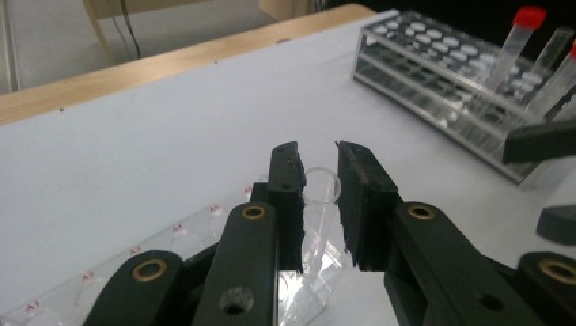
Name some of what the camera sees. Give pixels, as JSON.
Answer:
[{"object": "clear open tube", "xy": [321, 186]}]

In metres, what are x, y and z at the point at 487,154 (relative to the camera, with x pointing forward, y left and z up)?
(0.309, -0.210, 0.010)

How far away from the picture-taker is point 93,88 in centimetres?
40.1

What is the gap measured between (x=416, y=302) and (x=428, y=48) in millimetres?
342

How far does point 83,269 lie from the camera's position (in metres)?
0.221

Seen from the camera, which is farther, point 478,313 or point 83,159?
point 83,159

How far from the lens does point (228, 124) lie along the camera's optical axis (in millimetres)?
339

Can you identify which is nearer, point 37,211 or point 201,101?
point 37,211

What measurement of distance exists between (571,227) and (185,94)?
1.211 feet

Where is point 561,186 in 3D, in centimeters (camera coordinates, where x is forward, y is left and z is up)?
(30.0, -28.1, -2.4)

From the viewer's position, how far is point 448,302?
4.8 centimetres

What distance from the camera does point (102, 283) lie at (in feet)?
0.491

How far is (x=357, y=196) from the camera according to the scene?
8.5cm

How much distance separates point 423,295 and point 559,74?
287 millimetres

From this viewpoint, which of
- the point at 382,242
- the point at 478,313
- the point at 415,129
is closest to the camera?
the point at 478,313

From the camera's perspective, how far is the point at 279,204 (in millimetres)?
80

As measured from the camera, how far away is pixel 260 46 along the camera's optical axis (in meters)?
0.499

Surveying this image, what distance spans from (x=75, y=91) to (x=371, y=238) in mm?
457
